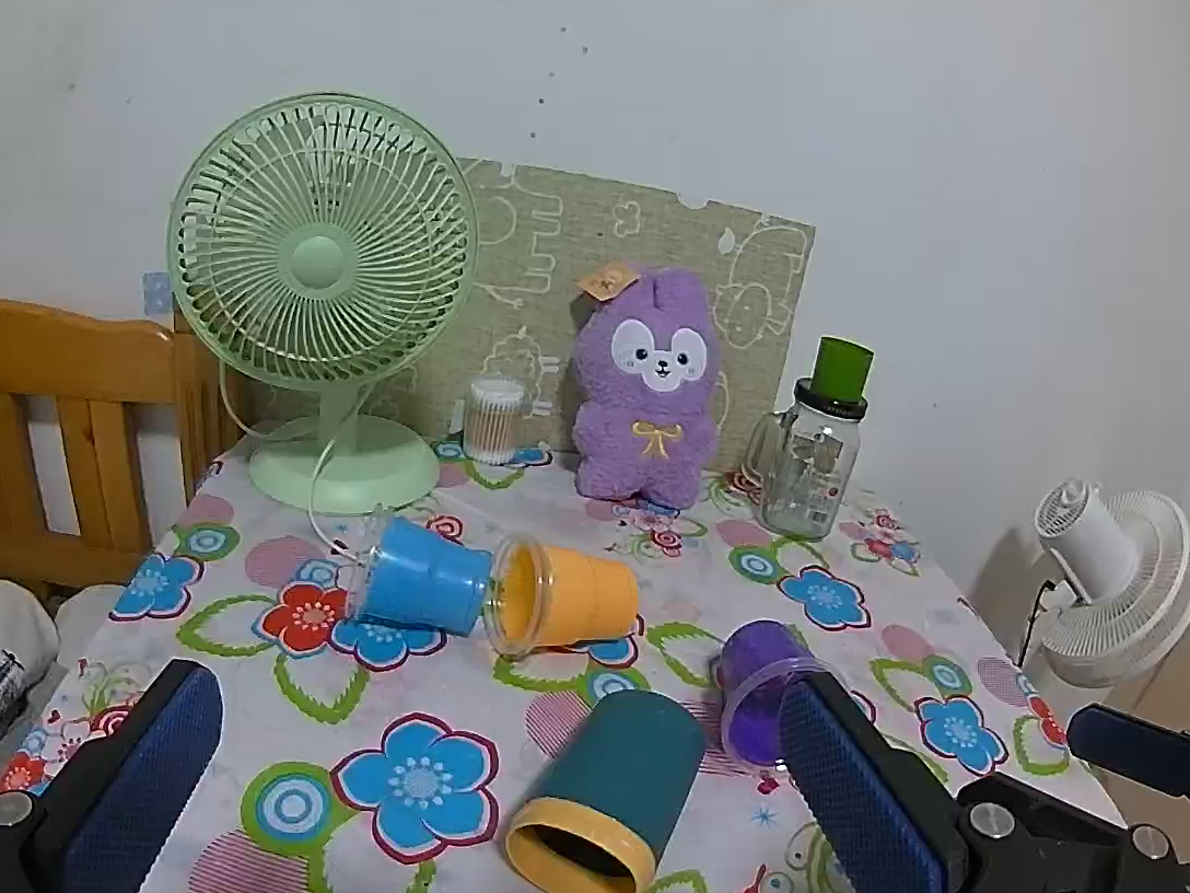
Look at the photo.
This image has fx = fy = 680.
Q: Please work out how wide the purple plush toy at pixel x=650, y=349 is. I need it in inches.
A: I'd say 4.9 in.
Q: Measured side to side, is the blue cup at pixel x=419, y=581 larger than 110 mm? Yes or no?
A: no
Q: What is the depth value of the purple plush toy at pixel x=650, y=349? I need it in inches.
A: Around 23.5 in.
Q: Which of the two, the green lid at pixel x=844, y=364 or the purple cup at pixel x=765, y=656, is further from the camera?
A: The green lid, by depth.
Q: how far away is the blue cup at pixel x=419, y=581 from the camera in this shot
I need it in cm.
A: Approximately 40.4 cm.
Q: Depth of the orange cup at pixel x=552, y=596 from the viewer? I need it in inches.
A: Maybe 15.4 in.
